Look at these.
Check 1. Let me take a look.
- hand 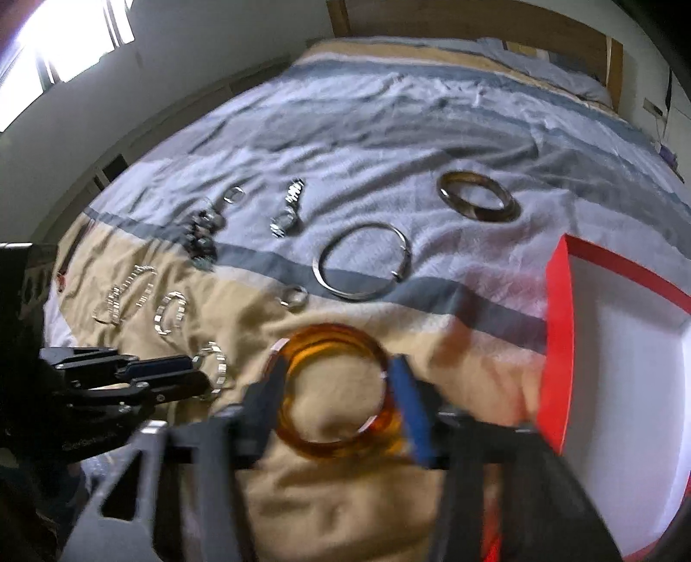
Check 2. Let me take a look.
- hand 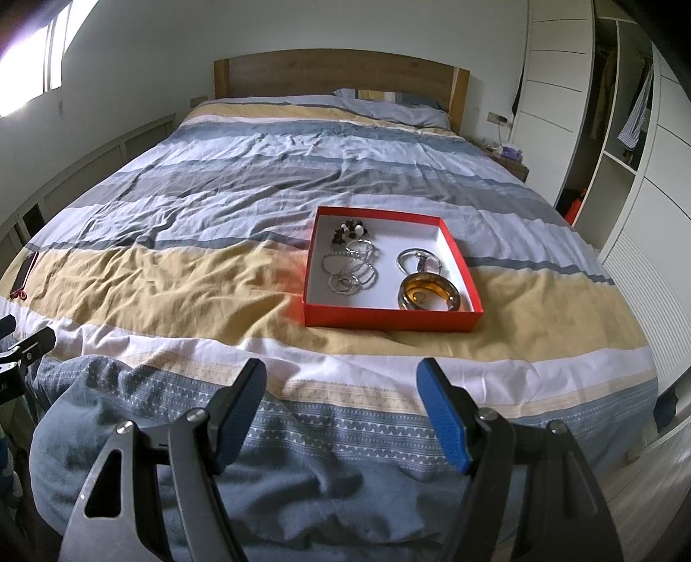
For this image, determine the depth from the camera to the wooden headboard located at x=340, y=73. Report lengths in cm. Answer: About 137.8 cm from the camera.
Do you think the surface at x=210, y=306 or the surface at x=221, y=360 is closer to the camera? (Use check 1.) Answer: The surface at x=221, y=360, it seems.
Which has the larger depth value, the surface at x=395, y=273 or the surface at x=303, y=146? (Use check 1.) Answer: I'd go with the surface at x=303, y=146.
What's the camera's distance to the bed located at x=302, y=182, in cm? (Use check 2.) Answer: About 55.2 cm.
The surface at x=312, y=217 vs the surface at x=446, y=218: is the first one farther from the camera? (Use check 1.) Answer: yes
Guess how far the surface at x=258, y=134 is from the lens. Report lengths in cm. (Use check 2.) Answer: Looks like 91.2 cm.
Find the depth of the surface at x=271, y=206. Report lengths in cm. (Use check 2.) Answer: That's 46.8 cm.
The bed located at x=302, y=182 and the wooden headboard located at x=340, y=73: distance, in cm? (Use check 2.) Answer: Close to 150.9 cm.
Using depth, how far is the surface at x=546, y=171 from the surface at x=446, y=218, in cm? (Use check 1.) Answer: About 18.4 cm apart.
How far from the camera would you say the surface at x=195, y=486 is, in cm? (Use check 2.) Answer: Roughly 4.2 cm.
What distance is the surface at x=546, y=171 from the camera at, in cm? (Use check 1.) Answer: It's about 22.3 cm away.
